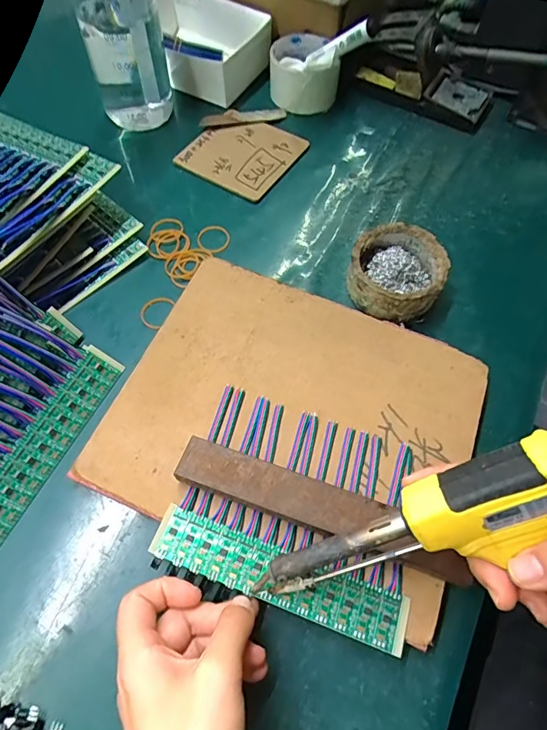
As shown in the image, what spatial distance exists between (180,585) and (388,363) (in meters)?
0.221

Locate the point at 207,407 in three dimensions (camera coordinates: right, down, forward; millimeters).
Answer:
(-51, 33, 336)

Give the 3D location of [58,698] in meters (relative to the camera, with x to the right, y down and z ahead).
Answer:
(-0.128, 0.199, 0.262)

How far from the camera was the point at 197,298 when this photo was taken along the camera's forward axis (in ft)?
1.266

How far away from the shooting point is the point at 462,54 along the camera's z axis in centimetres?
53.5

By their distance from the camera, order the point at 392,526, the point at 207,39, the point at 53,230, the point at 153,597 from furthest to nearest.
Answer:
the point at 207,39 → the point at 53,230 → the point at 153,597 → the point at 392,526

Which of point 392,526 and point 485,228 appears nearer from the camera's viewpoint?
point 392,526

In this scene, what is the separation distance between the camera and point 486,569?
22.2cm

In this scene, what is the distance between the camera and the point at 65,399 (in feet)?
1.112

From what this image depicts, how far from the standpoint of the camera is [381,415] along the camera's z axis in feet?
1.092

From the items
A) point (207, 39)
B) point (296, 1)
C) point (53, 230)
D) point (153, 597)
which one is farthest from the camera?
point (207, 39)

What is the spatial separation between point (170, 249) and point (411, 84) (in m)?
0.415

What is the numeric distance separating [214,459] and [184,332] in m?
0.120

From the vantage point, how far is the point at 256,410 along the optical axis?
1.094 feet

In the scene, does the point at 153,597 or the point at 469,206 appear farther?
the point at 469,206

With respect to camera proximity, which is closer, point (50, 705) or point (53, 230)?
point (50, 705)

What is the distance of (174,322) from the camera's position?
37.1 centimetres

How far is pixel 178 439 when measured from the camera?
0.323 meters

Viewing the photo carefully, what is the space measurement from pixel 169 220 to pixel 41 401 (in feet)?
0.729

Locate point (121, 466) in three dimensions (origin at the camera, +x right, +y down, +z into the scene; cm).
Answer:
(-10.8, 7.2, 31.1)

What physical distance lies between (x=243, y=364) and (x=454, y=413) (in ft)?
0.547

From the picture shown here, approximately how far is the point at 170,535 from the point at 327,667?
5.00 inches

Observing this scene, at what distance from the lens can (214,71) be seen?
51.3 centimetres
